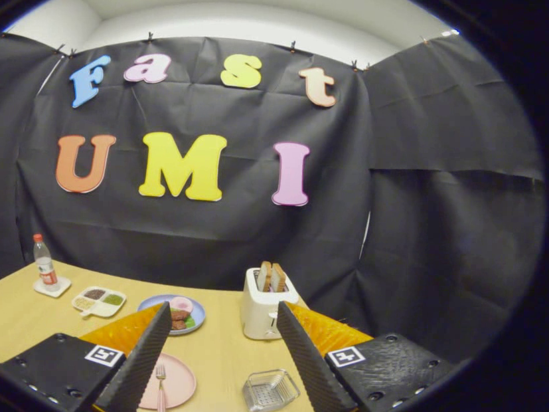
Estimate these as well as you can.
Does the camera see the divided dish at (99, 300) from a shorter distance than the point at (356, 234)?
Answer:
Yes.
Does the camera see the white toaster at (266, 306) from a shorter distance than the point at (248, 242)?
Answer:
Yes.
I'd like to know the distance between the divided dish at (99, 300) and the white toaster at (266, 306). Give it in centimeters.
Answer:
~49.6 cm.
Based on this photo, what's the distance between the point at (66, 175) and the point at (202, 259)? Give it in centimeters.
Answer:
~75.8 cm.
